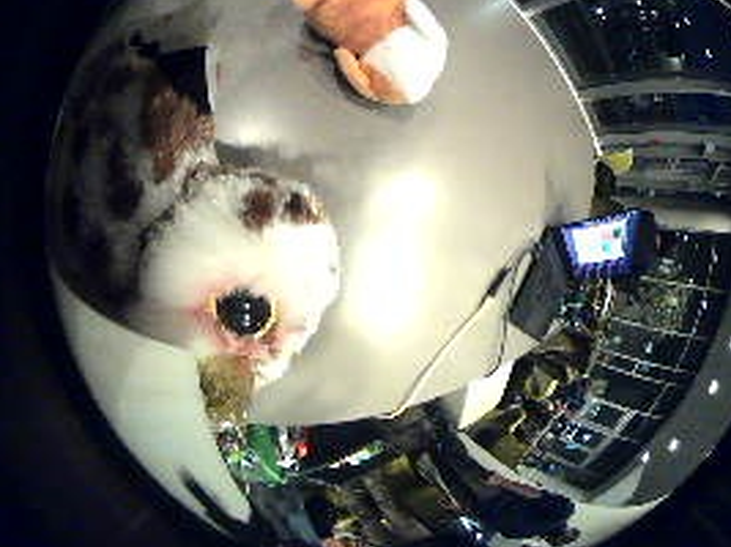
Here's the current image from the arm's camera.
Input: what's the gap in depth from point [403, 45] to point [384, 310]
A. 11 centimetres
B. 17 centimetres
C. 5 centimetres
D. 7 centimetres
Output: B
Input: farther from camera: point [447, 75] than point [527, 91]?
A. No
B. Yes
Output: A
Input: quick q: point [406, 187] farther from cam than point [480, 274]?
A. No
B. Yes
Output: A
